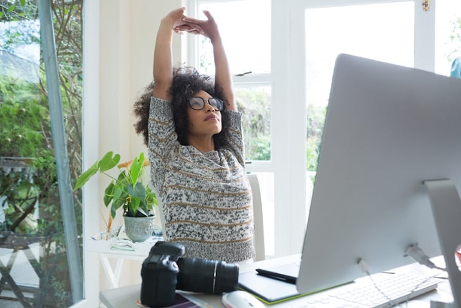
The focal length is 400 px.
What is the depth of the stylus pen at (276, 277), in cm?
93.4
